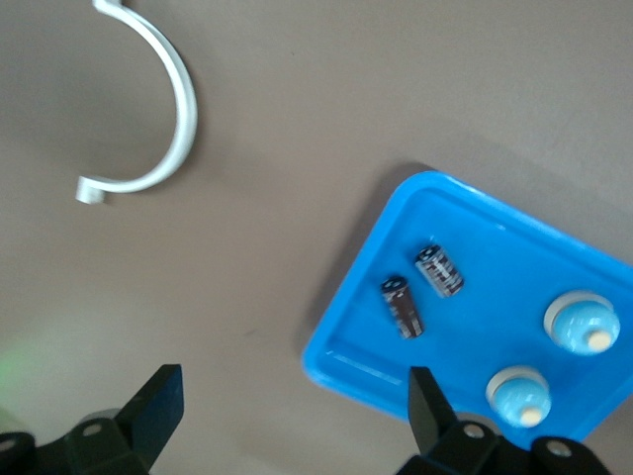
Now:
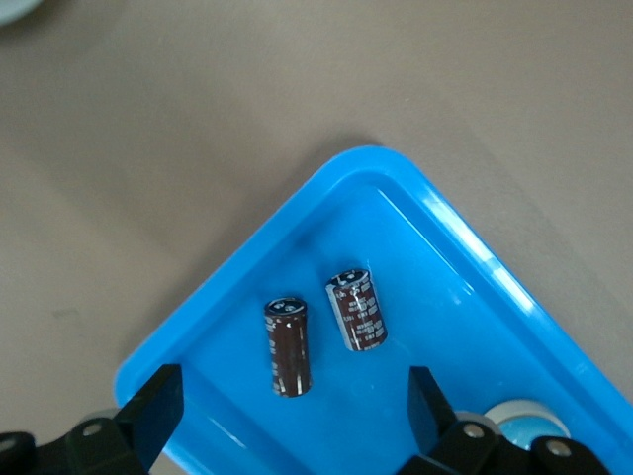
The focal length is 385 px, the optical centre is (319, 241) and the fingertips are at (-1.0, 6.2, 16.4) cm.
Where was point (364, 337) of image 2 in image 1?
[450, 287]
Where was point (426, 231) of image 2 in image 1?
[468, 208]
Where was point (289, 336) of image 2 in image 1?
[404, 302]
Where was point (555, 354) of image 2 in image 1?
[581, 258]
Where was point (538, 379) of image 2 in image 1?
[577, 275]
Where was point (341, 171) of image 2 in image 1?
[405, 194]
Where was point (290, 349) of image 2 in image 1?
[407, 309]
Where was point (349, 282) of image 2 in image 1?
[429, 256]
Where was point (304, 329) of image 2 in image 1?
[409, 293]
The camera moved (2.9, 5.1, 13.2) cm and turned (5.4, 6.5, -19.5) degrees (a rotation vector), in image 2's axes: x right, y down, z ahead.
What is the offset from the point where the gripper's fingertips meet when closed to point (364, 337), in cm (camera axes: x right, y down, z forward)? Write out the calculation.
Match in image 1: (450, 287)
Lens distortion: small
With the camera's turn undone = (450, 287) rotated by (-5.4, -6.5, 19.5) degrees = (377, 356)
Disparity in y = 356 - 337 = 19 px
Pixels from centre = 356 - 241 = 115 px
Depth = (focal length * move down - pixels from centre * move ahead) / disparity = (385 * 5.1 - 115 * 13.2) / 19 = (1963.5 - 1518) / 19 = 445.5 / 19 = 23.4 cm
Right of the camera = (x - centre x) * depth / focal length = (364 - 319) * 23.4 / 385 = 2.7 cm
Down from the camera = (y - centre y) * depth / focal length = (337 - 241) * 23.4 / 385 = 5.8 cm
From the fingertips = (right, down, depth) - fingertips = (2.7, 5.8, 23.4) - (-1.0, 6.2, 16.4) = (3.7, -0.4, 7.0) cm
Is that point where the fingertips would close? no
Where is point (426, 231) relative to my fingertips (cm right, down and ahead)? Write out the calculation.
Match in image 1: (468, 208)
Lens distortion: small
With the camera's turn undone = (468, 208) rotated by (-5.4, -6.5, 19.5) degrees = (417, 287)
Disparity in y = 287 - 231 = 56 px
Pixels from centre = 287 - 241 = 46 px
Depth = (focal length * move down - pixels from centre * move ahead) / disparity = (385 * 5.1 - 46 * 13.2) / 56 = (1963.5 - 607.2) / 56 = 1356.3 / 56 = 24.2 cm
Right of the camera = (x - centre x) * depth / focal length = (426 - 319) * 24.2 / 385 = 6.7 cm
Down from the camera = (y - centre y) * depth / focal length = (231 - 241) * 24.2 / 385 = -0.6 cm
From the fingertips = (right, down, depth) - fingertips = (6.7, -0.6, 24.2) - (-1.0, 6.2, 16.4) = (7.7, -6.8, 7.8) cm
Is that point where the fingertips would close? no
